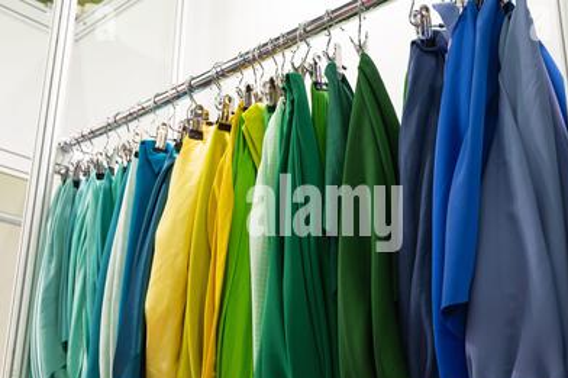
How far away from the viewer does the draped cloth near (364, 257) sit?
The draped cloth near (364, 257) sits about 202 cm away.
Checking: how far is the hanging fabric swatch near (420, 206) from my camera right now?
I'd estimate 196 cm.
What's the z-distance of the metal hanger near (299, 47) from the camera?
I'd say 251 cm.
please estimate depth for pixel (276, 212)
I'd say 218 cm.
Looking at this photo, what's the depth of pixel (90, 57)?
Its depth is about 324 cm.
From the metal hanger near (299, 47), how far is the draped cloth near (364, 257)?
75 cm
